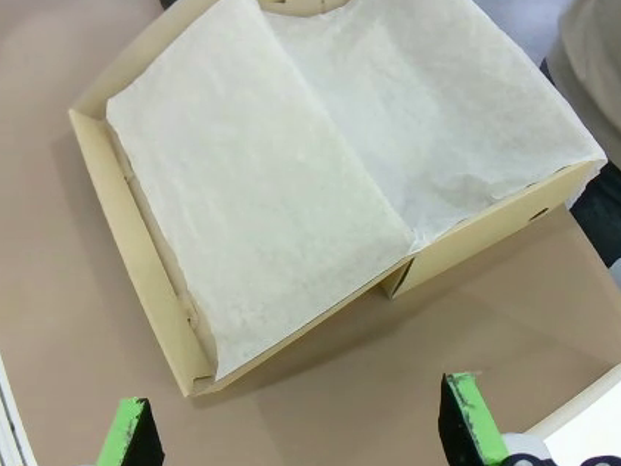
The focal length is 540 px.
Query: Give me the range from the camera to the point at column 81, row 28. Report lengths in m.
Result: Estimated at 0.895 meters.
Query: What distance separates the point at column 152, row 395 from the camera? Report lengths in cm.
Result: Roughly 58.4 centimeters.
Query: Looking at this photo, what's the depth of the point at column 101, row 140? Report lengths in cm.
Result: Estimated at 67.0 centimeters.
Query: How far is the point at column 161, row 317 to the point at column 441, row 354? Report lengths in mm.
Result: Looks like 309 millimeters.
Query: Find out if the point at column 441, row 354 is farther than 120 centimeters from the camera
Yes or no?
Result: no
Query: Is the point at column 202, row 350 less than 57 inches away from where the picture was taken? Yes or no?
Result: yes
